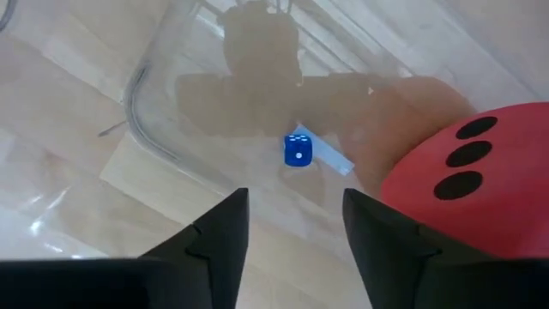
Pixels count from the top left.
Quick check: width of the tiny blue die seen at <298, 150>?
1.5 centimeters
What is the distance between the red die seen at <467, 185> and the tiny blue die seen at <298, 150>, measured point to point?
7.9 centimeters
Please tell me the depth of the red die seen at <467, 185> as seen from the camera.
10.0 centimeters
